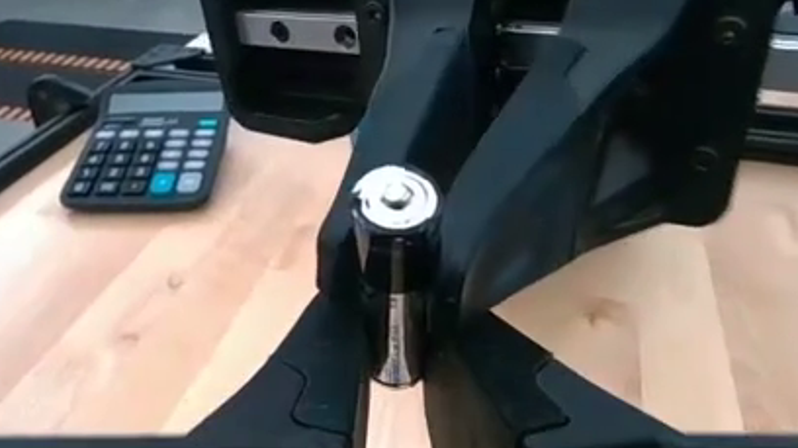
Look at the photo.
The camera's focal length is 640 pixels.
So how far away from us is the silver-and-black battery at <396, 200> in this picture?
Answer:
I'd say 8.5 centimeters.
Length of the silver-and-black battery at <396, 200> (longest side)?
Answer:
Estimated 3.2 centimeters.
